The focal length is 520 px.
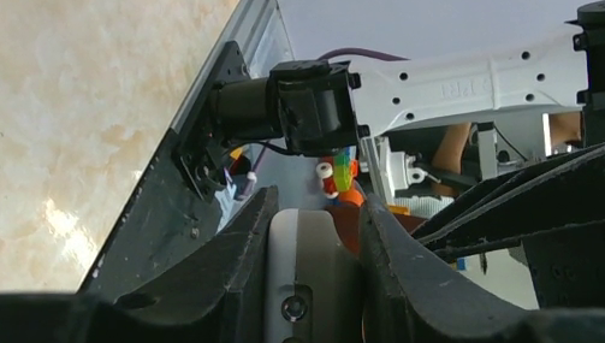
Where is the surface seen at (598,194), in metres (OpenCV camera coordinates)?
(0.082, 0.006, 0.142)

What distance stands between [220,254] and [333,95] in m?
0.363

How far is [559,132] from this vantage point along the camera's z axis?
898mm

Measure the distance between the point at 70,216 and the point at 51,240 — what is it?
0.068 ft

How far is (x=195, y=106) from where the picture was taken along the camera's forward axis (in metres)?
0.488

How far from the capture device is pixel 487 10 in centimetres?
72.8

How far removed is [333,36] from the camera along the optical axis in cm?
79.8

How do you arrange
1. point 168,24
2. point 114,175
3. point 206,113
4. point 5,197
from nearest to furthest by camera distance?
point 5,197 < point 114,175 < point 168,24 < point 206,113

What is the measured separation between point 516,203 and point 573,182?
1.8 cm

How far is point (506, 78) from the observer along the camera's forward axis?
0.425 meters

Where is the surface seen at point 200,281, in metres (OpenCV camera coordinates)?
(-0.016, 0.018, 0.086)

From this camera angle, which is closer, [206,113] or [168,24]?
[168,24]

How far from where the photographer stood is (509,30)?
744mm

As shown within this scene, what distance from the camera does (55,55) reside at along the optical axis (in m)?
0.321

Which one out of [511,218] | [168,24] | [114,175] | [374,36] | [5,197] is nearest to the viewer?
[511,218]

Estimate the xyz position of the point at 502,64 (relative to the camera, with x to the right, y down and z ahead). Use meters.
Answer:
(0.167, -0.089, 0.423)

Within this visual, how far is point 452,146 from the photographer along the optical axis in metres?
1.113

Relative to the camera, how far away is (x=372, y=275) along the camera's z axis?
101mm

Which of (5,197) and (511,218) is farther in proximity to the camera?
(5,197)

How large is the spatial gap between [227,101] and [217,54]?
3.16 inches

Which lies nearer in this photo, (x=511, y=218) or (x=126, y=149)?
(x=511, y=218)

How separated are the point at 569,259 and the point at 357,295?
106 mm

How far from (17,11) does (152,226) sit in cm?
18.1
